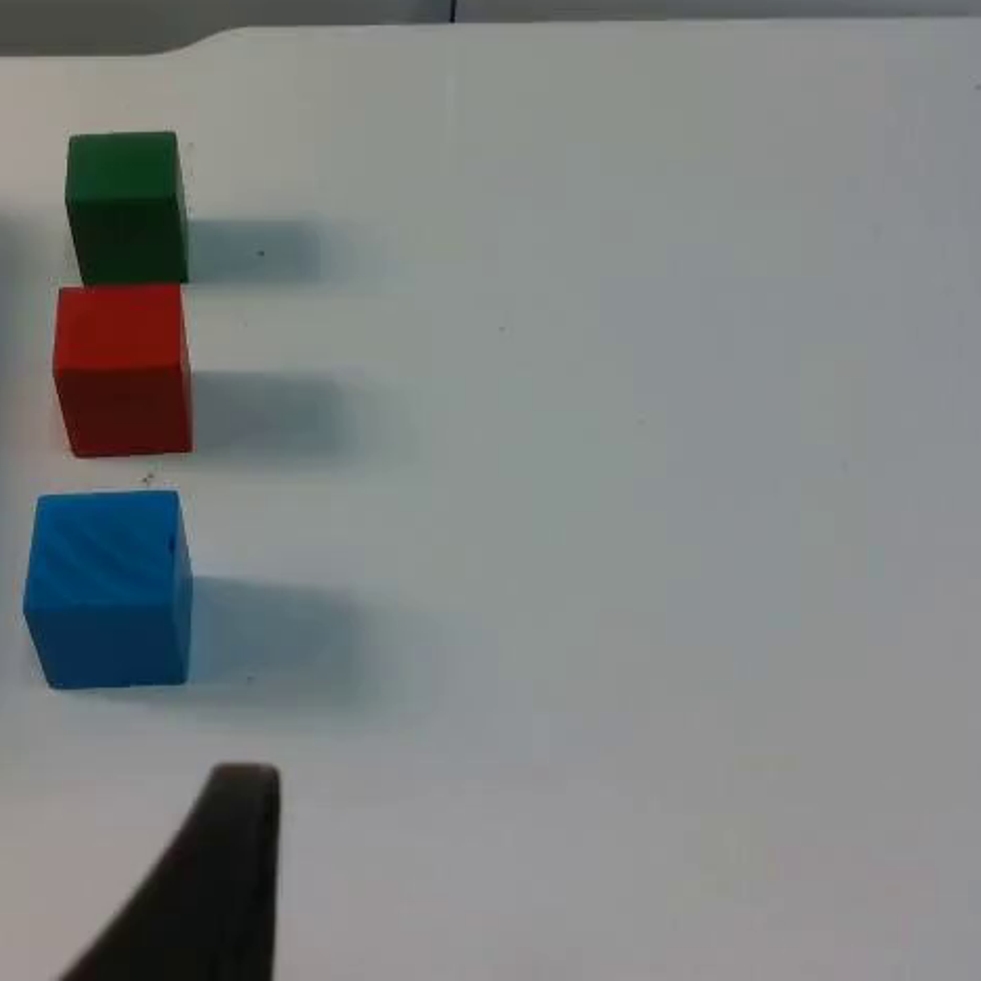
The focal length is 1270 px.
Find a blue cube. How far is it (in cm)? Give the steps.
Position in the image: (110, 587)
Endpoints: (107, 493), (107, 688)
Apparent size = 688 - 493 = 195 px
Actual size ≈ 6.8 cm
Distance from the camera = focal length · actual size / apparent size = 1270 · 6.8 / 195 = 44.3 cm
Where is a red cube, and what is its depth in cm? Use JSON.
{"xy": [122, 367], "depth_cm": 49.1}
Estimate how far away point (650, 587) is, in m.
0.479
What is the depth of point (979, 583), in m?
0.478
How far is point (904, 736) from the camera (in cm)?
43.5
